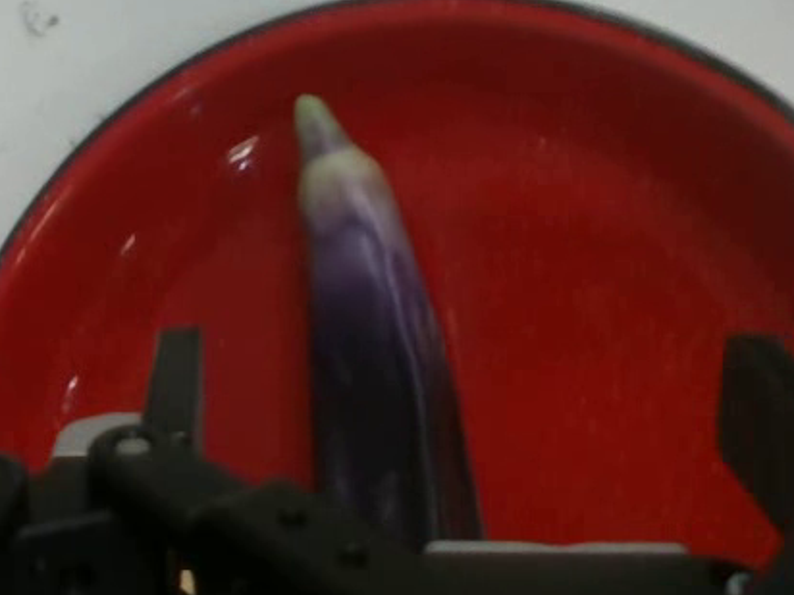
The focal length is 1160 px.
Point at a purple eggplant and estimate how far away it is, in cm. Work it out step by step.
Location: (374, 309)
Opposite edges: (308, 333), (431, 309)
Apparent size = √((431 - 308)² + (333 - 309)²) = 125 px
Real size ≈ 2.9 cm
Distance = focal length · real size / apparent size = 1160 · 2.9 / 125 = 26.9 cm
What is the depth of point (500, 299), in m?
0.285
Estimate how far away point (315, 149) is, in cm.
28.2
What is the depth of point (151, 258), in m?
0.316
